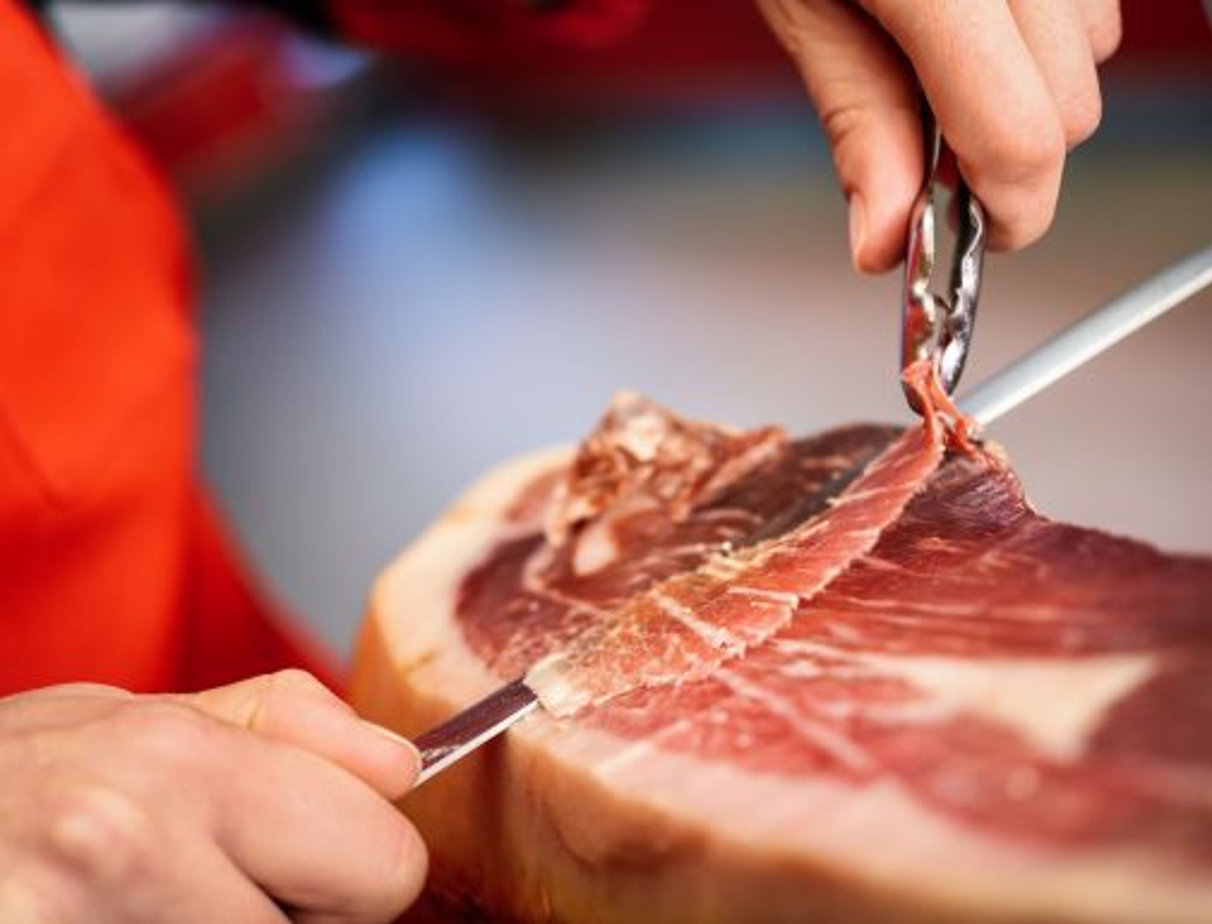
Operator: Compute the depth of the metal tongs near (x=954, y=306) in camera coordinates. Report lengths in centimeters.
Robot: Approx. 59.3 cm
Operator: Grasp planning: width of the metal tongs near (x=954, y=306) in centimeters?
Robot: Approx. 2.1 cm
